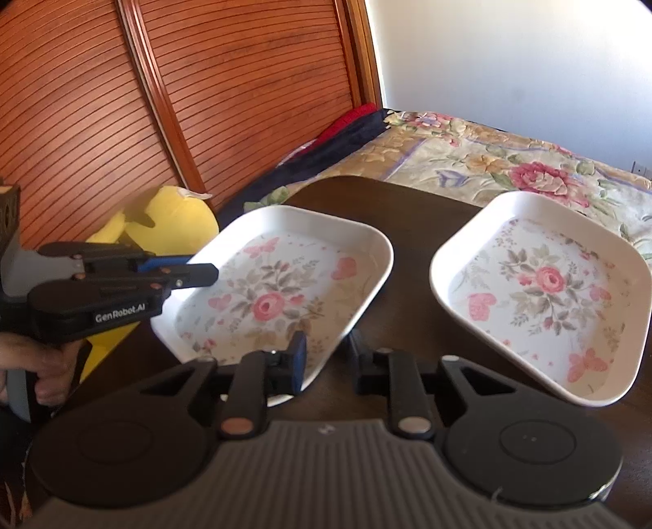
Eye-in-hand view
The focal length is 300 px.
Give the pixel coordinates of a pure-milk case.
Not in view
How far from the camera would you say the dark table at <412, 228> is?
Around 22.7 centimeters
